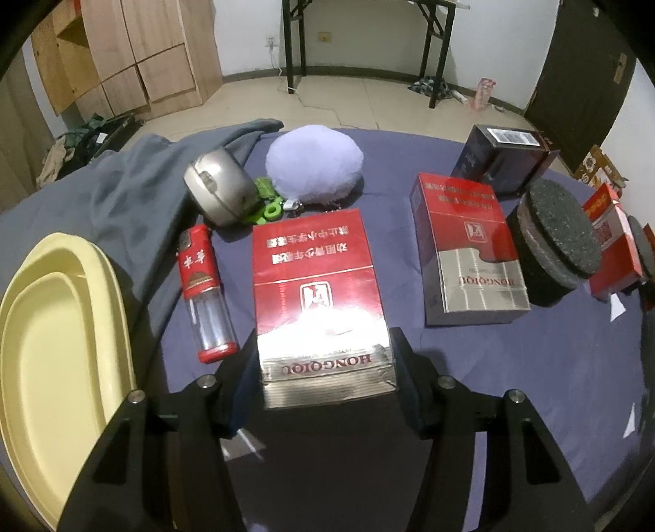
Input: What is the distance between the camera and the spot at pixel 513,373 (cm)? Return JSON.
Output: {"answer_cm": 10.8}
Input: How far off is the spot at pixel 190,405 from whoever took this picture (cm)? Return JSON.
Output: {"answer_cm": 6.3}
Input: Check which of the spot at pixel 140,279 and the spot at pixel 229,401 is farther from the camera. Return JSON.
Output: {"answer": "spot at pixel 140,279"}
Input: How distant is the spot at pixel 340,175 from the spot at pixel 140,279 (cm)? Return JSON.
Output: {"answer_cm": 14.2}
